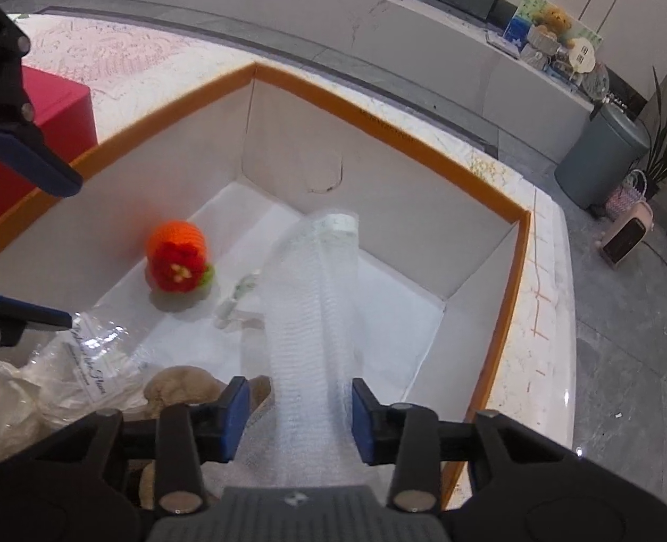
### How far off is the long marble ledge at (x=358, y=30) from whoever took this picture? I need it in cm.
134.3

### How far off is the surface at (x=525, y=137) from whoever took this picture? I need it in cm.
141.1

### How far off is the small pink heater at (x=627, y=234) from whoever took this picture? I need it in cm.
103.6

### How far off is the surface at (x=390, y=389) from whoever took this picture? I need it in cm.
25.1

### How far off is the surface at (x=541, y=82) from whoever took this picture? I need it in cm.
122.1

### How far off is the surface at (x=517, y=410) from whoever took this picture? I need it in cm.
26.6

